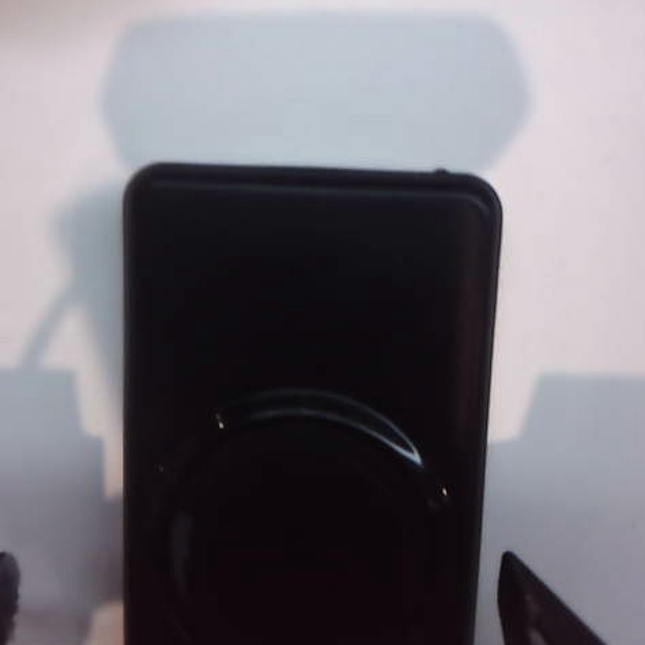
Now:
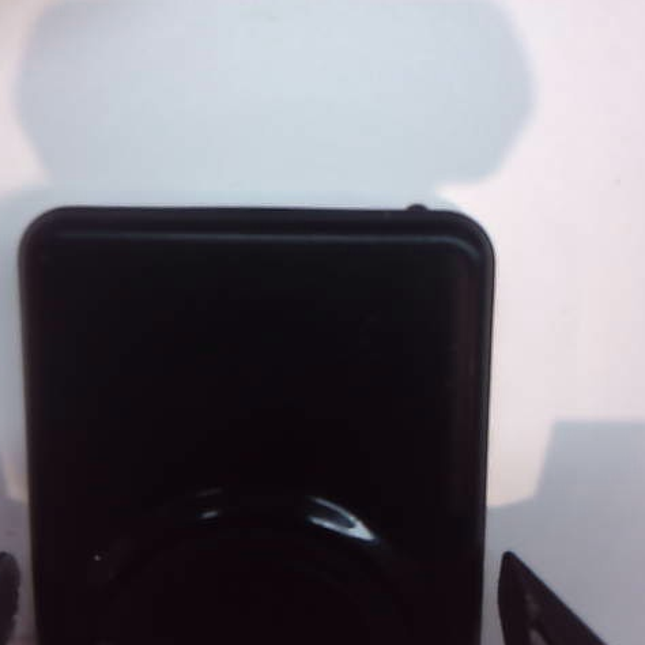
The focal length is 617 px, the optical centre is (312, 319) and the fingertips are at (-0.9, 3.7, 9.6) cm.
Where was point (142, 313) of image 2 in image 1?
[220, 249]
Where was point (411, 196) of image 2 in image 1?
[435, 163]
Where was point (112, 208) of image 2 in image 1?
[198, 165]
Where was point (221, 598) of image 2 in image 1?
[269, 482]
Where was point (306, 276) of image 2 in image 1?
[349, 223]
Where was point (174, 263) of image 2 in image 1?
[247, 209]
